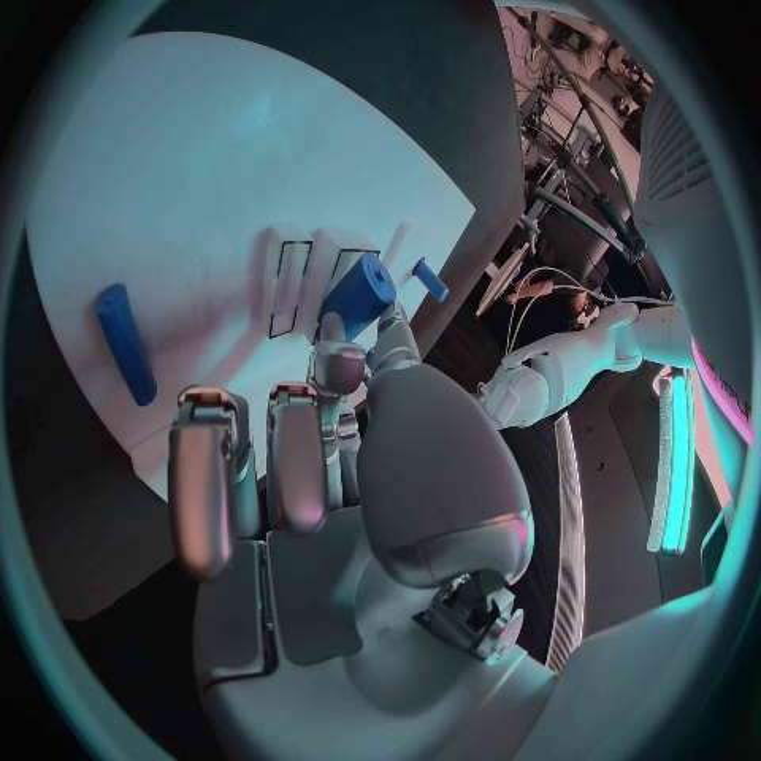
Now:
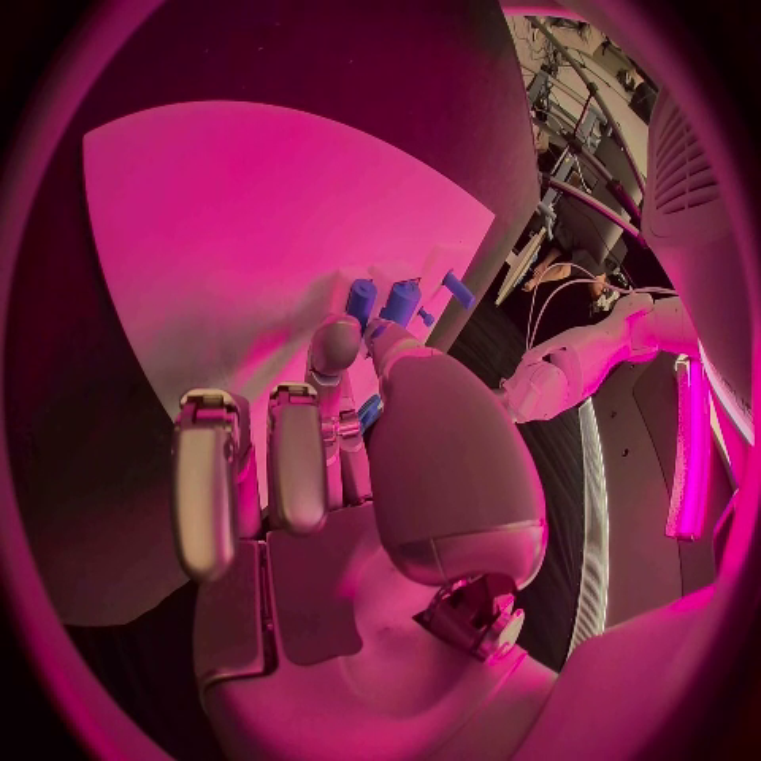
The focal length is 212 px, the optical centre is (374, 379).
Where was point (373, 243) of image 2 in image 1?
[323, 202]
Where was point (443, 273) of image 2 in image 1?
[414, 259]
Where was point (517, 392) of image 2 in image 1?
[495, 396]
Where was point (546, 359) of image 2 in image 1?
[526, 363]
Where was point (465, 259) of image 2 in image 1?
[441, 254]
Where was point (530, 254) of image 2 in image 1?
[512, 268]
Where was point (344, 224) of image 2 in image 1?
[285, 171]
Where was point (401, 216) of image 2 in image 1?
[360, 176]
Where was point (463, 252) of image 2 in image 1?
[439, 243]
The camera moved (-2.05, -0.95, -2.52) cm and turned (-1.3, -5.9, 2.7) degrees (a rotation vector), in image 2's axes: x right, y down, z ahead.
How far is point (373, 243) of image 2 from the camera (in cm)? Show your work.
In image 1: (323, 202)
Lens distortion: too large to triangulate
Depth ~ 12.6 cm
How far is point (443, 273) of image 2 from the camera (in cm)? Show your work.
In image 1: (414, 259)
Lens distortion: too large to triangulate
Depth ~ 23.3 cm
